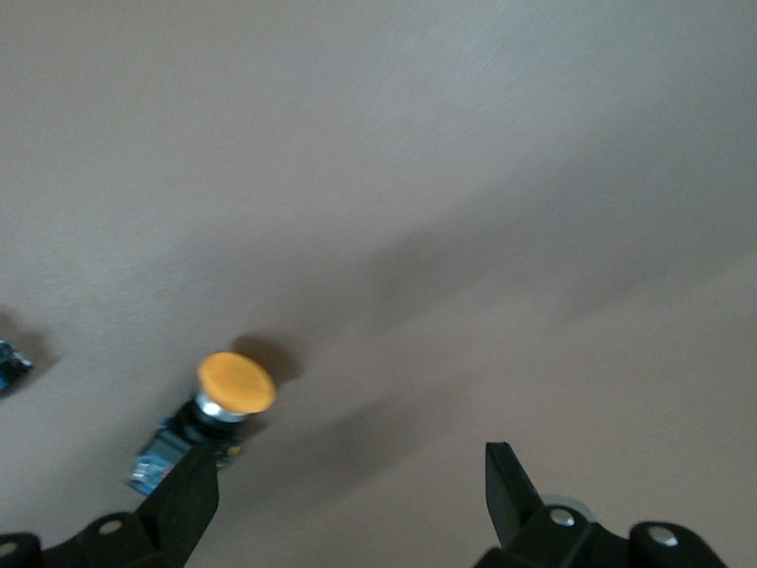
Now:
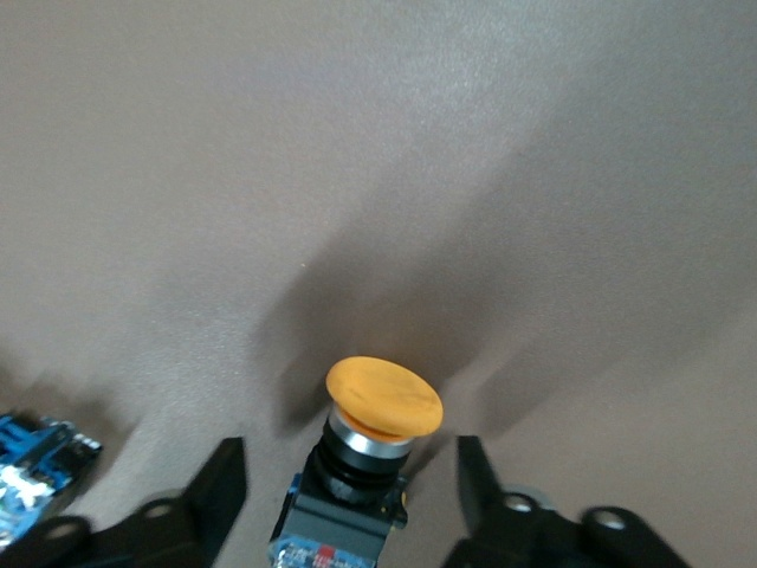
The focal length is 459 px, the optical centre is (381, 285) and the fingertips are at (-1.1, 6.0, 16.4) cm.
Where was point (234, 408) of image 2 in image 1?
[138, 363]
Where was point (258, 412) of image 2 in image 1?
[153, 368]
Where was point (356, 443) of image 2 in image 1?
[209, 409]
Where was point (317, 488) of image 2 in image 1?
[177, 429]
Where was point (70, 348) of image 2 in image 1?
[27, 294]
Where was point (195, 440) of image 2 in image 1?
[104, 378]
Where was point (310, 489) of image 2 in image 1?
[173, 429]
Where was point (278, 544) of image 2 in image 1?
[140, 458]
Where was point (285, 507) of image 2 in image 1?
[152, 436]
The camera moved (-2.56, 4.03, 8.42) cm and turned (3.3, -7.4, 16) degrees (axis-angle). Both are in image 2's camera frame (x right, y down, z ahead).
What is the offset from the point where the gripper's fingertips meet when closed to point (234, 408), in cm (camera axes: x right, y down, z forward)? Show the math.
In image 1: (138, 363)
Lens distortion: small
Without the rotation = (138, 363) rotated by (-3.3, 7.4, -16) degrees = (238, 439)
Disparity in y = 439 - 408 = 31 px
Pixels from centre = 439 - 285 = 154 px
Depth = (focal length × move down - pixels from centre × move ahead) / disparity = (459 × 4.03 - 154 × 8.42) / 31 = (1849.77 - 1296.68) / 31 = 553.09 / 31 = 17.8 cm
Right of the camera = (x - centre x) × depth / focal length = (234 - 381) × 17.8 / 459 = -5.7 cm
Down from the camera = (y - centre y) × depth / focal length = (408 - 285) × 17.8 / 459 = 4.8 cm
From the fingertips = (right, down, depth) - fingertips = (-5.7, 4.8, 17.8) - (-1.1, 6.0, 16.4) = (-4.6, -1.2, 1.4) cm
Is that point where the fingertips would close? maybe
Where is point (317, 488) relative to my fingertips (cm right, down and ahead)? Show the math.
In image 1: (177, 429)
Lens distortion: small
Without the rotation = (177, 429) rotated by (-3.3, 7.4, -16) degrees = (289, 494)
Disparity in x = 289 - 317 = -28 px
Pixels from centre = 289 - 381 = -92 px
Depth = (focal length × move right - pixels from centre × move ahead) / disparity = (459 × (-2.56) - (-92) × 8.42) / (-28) = (-1175.04 - (-774.64)) / (-28) = -400.4 / (-28) = 14.3 cm
Right of the camera = (x - centre x) × depth / focal length = (317 - 381) × 14.3 / 459 = -2.0 cm
Down from the camera = (y - centre y) × depth / focal length = (488 - 285) × 14.3 / 459 = 6.3 cm
From the fingertips = (right, down, depth) - fingertips = (-2.0, 6.3, 14.3) - (-1.1, 6.0, 16.4) = (-0.9, 0.3, -2.1) cm
Is that point where the fingertips would close? yes
